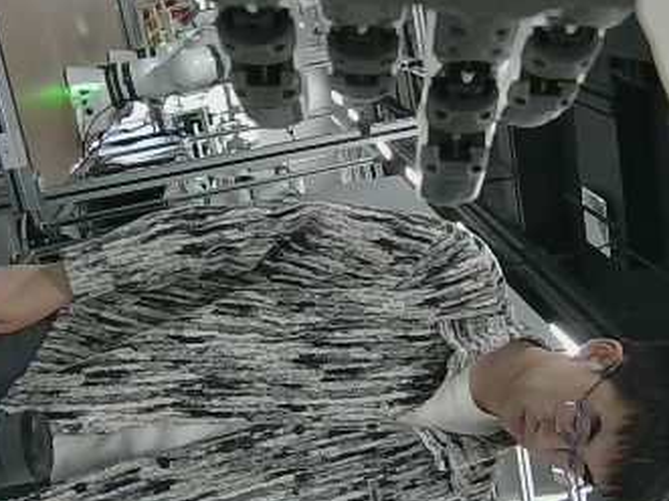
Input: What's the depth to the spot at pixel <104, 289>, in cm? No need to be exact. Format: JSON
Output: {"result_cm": 127}
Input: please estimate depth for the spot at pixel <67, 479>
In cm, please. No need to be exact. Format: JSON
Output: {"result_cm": 118}
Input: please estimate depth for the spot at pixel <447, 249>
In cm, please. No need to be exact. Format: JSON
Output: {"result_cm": 136}
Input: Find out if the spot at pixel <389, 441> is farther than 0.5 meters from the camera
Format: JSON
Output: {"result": true}
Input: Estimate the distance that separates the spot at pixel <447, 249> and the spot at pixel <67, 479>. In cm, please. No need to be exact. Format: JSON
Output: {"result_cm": 60}
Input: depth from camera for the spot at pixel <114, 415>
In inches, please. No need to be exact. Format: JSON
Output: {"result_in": 47}
